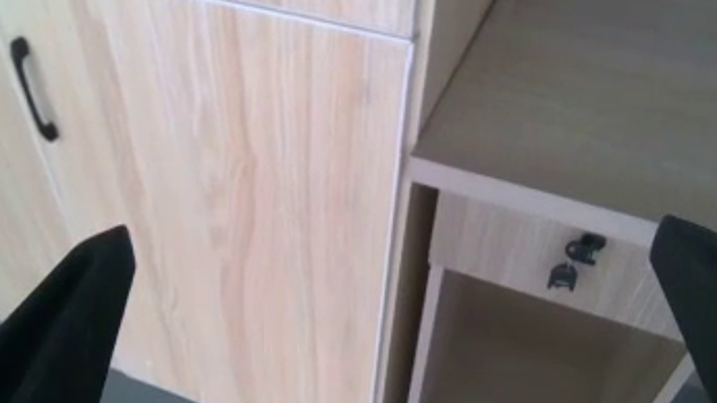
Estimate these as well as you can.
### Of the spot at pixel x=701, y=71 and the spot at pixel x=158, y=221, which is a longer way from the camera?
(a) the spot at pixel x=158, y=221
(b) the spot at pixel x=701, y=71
(a) the spot at pixel x=158, y=221

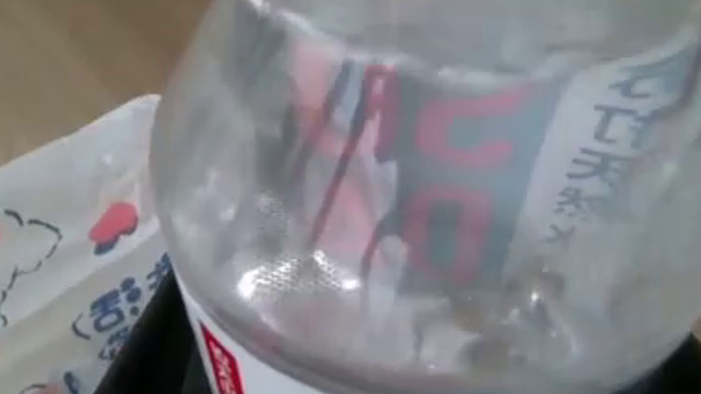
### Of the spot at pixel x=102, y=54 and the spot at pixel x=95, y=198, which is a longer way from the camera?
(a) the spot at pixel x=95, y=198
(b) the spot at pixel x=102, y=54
(b) the spot at pixel x=102, y=54

